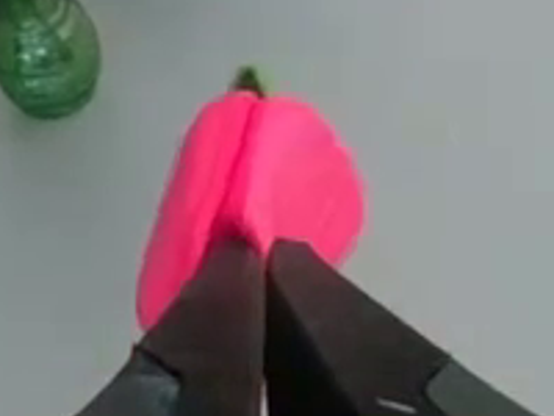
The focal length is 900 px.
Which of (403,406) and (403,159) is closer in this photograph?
(403,406)

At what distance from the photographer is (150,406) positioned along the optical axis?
0.216 ft

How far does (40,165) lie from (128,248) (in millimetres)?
90

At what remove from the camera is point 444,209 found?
56.5 cm

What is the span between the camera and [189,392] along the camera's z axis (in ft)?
0.225

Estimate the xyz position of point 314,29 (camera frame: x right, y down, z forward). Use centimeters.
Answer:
(2.5, -12.9, 64.1)

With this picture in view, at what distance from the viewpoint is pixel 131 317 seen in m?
0.528

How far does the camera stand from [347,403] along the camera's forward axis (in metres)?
0.073

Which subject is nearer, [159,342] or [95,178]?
[159,342]

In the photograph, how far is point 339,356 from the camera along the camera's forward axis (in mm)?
77

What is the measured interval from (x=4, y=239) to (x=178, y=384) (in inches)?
20.20

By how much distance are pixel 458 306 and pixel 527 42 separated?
209 mm

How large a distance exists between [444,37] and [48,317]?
0.331m

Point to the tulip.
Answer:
(247,195)

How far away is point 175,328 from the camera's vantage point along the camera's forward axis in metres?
0.080

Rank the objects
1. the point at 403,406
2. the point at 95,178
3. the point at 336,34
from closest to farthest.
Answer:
the point at 403,406, the point at 95,178, the point at 336,34

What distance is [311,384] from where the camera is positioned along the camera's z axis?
83 mm

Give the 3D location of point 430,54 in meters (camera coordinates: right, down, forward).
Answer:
(0.104, -0.108, 0.628)
